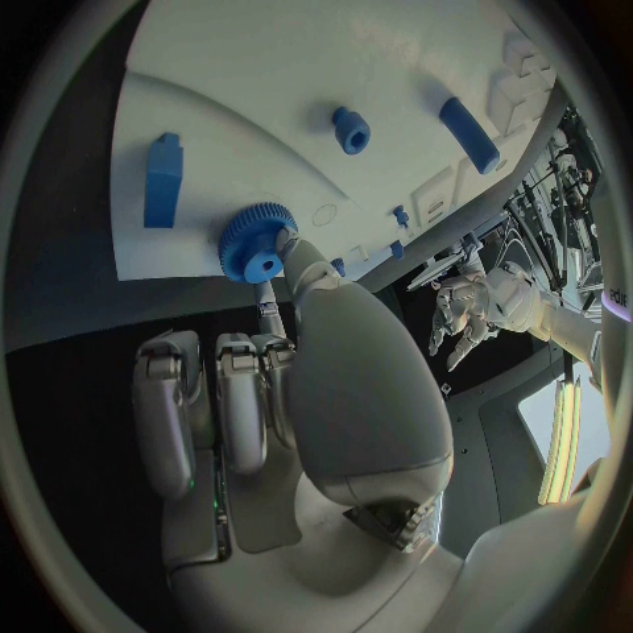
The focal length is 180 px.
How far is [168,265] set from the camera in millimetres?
102

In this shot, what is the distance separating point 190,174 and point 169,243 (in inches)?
1.75

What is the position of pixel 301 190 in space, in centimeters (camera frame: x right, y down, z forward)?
(-0.7, -6.6, 10.6)

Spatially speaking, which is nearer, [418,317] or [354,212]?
[354,212]

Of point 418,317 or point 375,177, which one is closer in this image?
point 375,177

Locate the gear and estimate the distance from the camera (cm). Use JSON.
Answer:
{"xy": [257, 240], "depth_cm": 11.3}

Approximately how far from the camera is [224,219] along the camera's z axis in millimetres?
98

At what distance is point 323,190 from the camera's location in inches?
4.50

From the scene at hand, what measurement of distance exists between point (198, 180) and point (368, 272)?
370 mm

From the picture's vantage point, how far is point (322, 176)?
0.332 feet

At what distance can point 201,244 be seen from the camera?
0.343 ft

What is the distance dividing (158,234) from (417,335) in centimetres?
256.5

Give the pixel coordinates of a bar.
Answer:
[470, 132]

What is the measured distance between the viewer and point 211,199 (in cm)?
8.1

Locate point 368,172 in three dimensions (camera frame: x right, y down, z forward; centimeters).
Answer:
(3.7, -7.5, 9.8)

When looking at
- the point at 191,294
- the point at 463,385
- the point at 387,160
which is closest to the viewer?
the point at 387,160

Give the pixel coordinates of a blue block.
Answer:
(162,180)

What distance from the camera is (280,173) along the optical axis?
8.8 cm

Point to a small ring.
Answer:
(351, 129)

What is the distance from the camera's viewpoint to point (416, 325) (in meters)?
2.18
